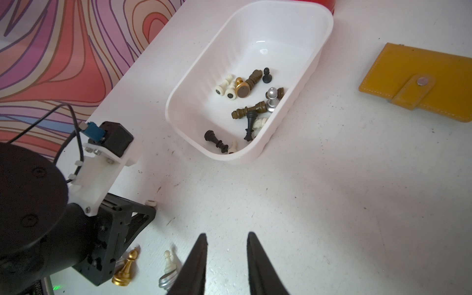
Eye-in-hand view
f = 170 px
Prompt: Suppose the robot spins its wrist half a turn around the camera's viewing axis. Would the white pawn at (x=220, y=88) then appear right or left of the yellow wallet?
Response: Right.

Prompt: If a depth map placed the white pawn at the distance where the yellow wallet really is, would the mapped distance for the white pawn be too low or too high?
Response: Too low.

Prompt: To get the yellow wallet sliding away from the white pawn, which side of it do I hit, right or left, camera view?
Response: Left.

